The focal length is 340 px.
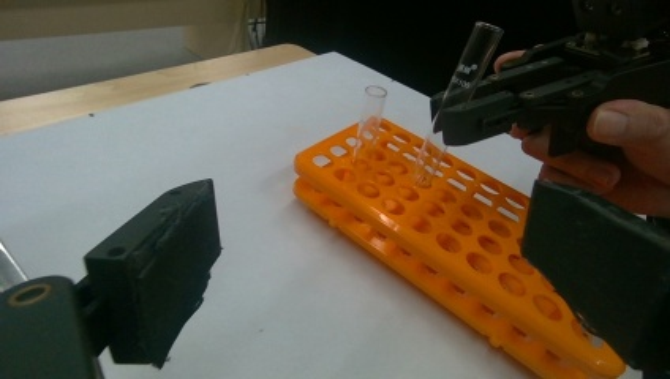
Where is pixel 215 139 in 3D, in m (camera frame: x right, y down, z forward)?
(-0.121, -0.051, 0.349)

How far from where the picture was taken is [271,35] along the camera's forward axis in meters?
1.424

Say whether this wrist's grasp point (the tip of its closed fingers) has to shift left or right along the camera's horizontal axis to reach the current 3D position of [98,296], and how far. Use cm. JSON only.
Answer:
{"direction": "left", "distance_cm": 5.0}

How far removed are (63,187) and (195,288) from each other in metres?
0.263

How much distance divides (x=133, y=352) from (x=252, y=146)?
305 mm

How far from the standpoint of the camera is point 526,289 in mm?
212

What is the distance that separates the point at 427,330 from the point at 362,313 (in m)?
0.045

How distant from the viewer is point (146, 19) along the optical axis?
4.774ft

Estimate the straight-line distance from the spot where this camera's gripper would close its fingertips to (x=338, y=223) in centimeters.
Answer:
15.4

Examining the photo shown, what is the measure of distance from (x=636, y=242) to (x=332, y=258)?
0.691ft

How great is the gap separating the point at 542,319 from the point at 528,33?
3.168 feet

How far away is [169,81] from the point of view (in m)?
0.462

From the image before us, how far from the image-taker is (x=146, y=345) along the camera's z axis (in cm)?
6.1

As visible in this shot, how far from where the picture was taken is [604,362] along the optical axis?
18.6 cm

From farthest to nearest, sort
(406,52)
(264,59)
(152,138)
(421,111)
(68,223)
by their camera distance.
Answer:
(406,52)
(264,59)
(421,111)
(152,138)
(68,223)

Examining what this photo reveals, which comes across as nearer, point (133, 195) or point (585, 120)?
point (585, 120)

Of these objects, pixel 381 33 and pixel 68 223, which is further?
pixel 381 33

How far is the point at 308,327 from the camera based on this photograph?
0.719 feet

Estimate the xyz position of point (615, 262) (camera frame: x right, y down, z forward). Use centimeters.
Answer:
(5.8, 1.5, 7.1)

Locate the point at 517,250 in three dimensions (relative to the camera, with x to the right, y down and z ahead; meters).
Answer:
(0.128, 0.042, 0.238)

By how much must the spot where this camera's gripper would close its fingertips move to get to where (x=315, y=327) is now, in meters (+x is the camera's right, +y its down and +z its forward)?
(-0.022, 0.081, 0.106)

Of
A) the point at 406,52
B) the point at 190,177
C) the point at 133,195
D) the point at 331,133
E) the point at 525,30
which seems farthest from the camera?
the point at 406,52

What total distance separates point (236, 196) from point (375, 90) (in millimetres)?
147

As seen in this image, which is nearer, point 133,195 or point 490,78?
point 490,78

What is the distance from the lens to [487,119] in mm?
190

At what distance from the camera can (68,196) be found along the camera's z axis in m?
0.261

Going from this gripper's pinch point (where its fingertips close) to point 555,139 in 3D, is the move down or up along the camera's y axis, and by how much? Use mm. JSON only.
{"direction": "up", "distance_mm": 37}
